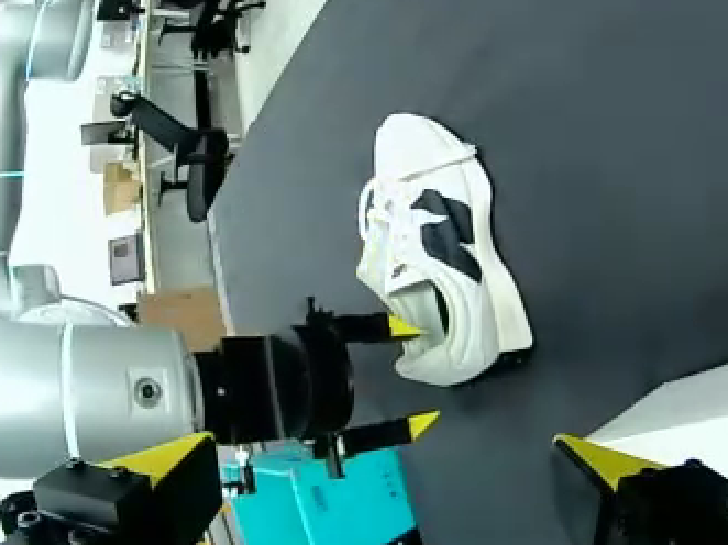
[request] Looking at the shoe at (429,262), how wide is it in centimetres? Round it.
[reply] 13
